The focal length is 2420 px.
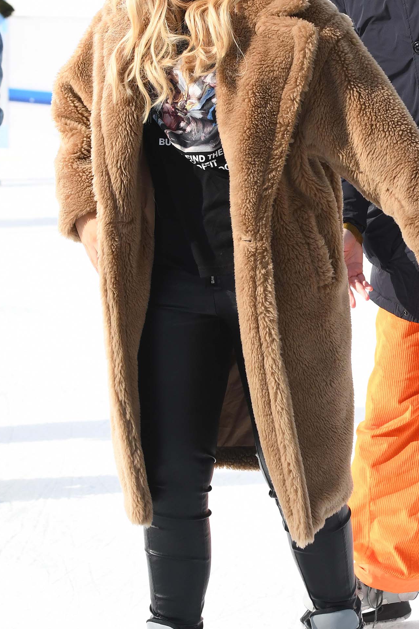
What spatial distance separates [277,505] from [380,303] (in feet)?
2.92

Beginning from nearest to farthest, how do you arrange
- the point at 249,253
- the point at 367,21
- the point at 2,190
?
the point at 249,253, the point at 367,21, the point at 2,190

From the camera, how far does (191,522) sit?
14.0 feet

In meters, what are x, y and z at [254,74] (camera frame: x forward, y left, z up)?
(3.88, -0.07, 0.39)

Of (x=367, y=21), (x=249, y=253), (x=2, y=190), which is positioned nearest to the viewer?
(x=249, y=253)

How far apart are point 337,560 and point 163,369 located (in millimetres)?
480

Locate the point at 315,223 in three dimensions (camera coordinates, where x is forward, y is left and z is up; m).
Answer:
(4.03, -0.18, 0.15)

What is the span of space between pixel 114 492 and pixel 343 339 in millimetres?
2704

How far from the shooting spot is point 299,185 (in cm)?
401

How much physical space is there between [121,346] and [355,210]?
1.20 m

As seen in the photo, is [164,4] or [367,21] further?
[367,21]

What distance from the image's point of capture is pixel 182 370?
13.6 feet

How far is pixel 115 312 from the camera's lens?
4.08 metres

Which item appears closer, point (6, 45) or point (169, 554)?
point (169, 554)

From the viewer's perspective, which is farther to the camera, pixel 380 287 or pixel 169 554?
pixel 380 287

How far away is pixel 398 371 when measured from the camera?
5.22 metres

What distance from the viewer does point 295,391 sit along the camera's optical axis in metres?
4.09

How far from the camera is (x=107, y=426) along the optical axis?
802cm

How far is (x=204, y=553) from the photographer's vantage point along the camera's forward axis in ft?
14.2

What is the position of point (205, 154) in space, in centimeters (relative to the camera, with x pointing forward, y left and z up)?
(406, 1, 27)

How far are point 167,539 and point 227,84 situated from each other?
2.83 feet

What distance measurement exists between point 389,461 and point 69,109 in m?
1.34

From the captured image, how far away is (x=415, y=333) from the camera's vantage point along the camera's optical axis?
5.16 m
